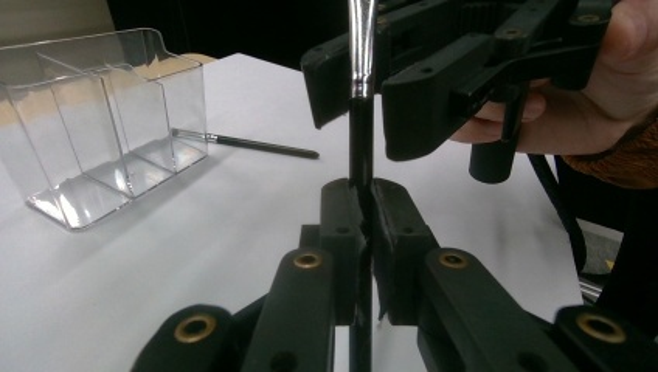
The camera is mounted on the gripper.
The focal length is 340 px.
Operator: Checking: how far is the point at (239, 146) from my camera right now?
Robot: 32.9cm
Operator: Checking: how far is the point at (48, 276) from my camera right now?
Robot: 19.2cm
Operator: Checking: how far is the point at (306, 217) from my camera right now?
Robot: 26.4cm
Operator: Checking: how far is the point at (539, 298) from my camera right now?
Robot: 23.3cm
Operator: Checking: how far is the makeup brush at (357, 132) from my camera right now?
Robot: 8.9cm
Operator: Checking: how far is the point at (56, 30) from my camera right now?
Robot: 118.9cm
